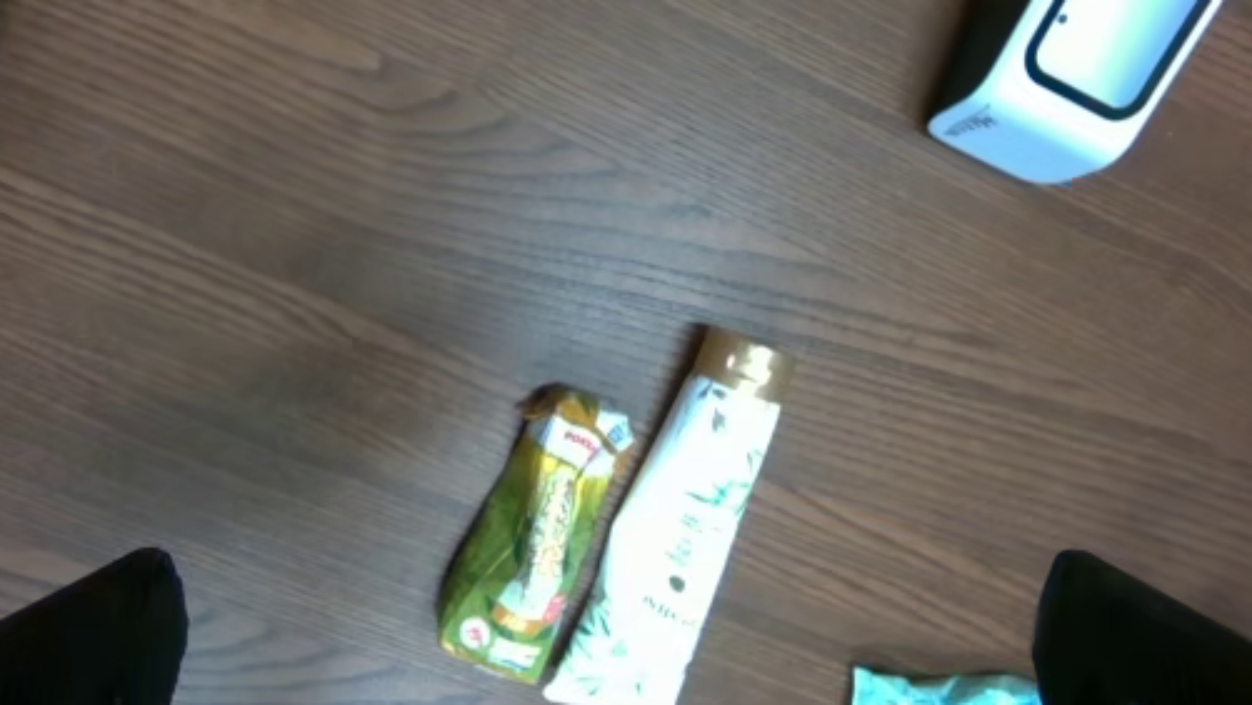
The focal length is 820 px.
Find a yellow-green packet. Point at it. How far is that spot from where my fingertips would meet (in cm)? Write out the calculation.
Where the fingertips would meet: pixel (590, 598), depth ≈ 9.5 cm
Yellow-green packet: pixel (518, 566), depth ≈ 37.8 cm
Ahead = object depth - fingertip depth = 37.8 - 9.5 = 28.3 cm
Right of the fingertips ≈ -3.6 cm
Down from the fingertips ≈ 8.5 cm
Total distance = √(ahead² + right² + down²) = √(28.3² + (-3.6)² + 8.5²) = 29.8 cm
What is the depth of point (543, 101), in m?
0.42
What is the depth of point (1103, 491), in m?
0.49
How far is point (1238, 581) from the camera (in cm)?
51.0
